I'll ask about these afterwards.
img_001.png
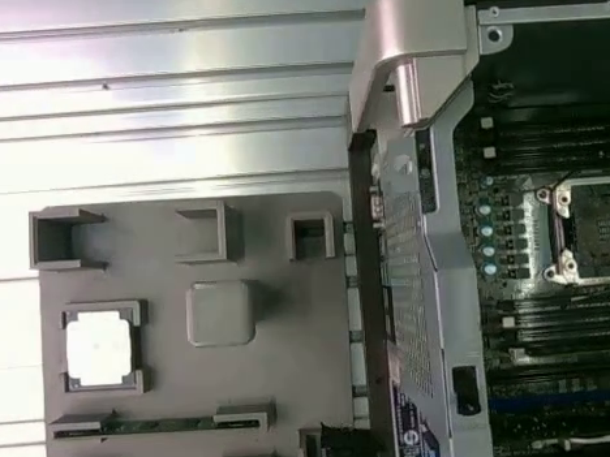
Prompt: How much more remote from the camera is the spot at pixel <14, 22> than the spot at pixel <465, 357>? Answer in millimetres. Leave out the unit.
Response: 189

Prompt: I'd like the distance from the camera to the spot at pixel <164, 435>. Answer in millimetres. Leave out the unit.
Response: 358

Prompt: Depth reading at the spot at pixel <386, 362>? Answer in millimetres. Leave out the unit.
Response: 351

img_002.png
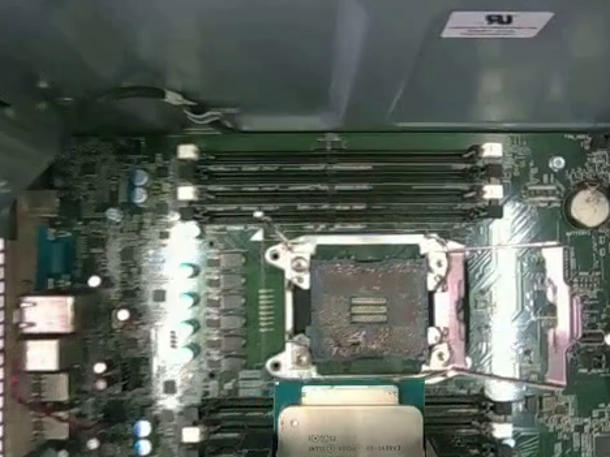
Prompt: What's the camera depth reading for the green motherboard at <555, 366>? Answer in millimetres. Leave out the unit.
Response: 255

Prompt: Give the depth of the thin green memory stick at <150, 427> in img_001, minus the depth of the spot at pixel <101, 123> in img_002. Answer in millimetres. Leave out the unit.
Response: 97

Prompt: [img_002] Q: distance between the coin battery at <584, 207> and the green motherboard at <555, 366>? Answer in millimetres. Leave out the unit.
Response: 82

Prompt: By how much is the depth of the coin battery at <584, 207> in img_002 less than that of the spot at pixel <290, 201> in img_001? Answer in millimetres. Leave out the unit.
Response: 115

